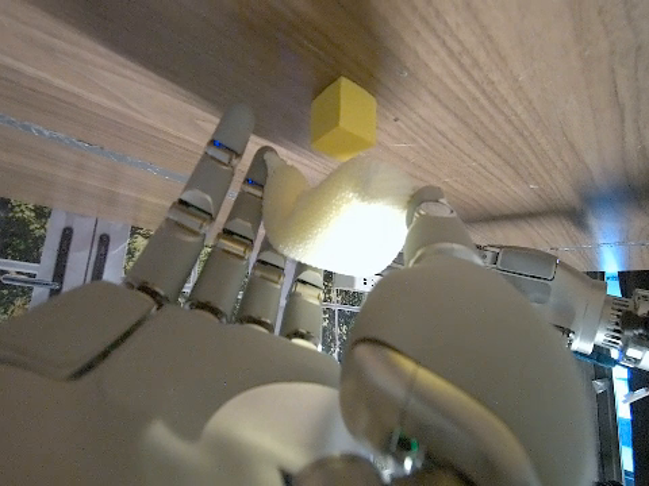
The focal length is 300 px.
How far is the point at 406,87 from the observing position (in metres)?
0.156

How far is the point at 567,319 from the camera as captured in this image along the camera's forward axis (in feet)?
0.942

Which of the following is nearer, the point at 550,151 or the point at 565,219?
the point at 550,151

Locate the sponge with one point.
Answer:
(335,212)

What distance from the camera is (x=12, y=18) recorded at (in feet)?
0.394

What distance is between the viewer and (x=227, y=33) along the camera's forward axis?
127 mm

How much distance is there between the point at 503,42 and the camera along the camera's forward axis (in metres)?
0.131

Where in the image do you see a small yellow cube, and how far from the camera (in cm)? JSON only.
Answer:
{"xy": [345, 114], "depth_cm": 14.6}

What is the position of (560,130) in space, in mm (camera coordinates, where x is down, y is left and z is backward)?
(-59, -133, -186)

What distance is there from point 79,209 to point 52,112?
26.9 cm

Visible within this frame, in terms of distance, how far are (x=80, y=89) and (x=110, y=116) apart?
0.023 meters

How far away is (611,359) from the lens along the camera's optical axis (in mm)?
280

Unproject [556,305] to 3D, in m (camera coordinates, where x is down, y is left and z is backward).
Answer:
(0.054, -0.210, -0.293)

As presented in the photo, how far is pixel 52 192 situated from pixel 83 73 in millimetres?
266

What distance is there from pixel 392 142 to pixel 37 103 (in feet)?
0.741

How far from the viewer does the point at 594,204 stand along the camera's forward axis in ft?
0.951

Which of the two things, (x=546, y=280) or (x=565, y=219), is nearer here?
(x=546, y=280)

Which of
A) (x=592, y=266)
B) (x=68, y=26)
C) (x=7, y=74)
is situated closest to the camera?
(x=68, y=26)

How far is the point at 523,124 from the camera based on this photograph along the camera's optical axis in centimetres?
18.2
